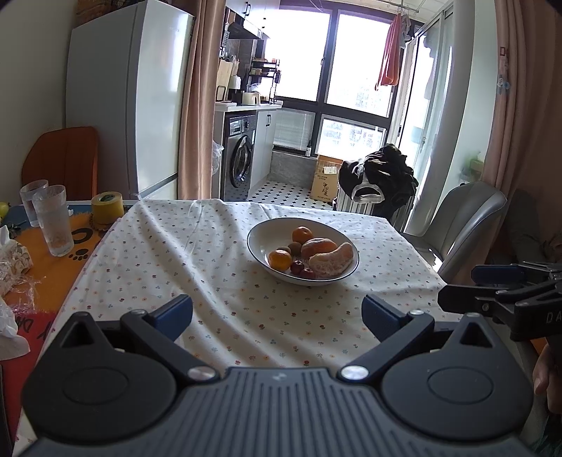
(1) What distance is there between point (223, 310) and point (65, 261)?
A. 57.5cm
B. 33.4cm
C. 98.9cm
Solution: B
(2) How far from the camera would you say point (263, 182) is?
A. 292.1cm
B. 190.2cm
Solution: A
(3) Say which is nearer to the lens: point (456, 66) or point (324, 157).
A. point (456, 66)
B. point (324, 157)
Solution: A
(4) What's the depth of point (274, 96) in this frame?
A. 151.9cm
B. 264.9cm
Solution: B
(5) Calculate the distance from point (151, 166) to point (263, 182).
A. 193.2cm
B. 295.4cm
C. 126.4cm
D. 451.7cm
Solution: A
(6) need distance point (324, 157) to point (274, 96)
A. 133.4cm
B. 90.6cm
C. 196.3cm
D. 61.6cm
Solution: B
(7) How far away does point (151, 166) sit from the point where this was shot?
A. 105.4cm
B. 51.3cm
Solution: A
